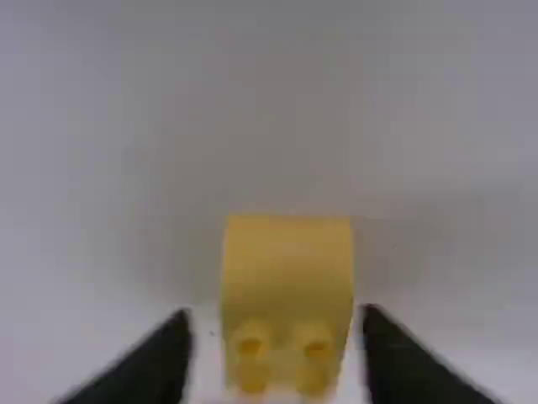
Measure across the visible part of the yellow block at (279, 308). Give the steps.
True size: about 3.1 cm
Edges: (220, 308), (353, 308)
Size in the image = 353 - 220 = 133 px
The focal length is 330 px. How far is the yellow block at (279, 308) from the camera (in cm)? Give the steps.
Distance = focal length * true size / size in the image = 330 * 3.1 / 133 = 7.7 cm
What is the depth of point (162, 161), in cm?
8.3
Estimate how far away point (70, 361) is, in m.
0.128
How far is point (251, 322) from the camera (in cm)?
7.6
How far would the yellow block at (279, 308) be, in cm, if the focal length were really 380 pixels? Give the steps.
Distance = focal length * true size / size in the image = 380 * 3.1 / 133 = 8.9 cm
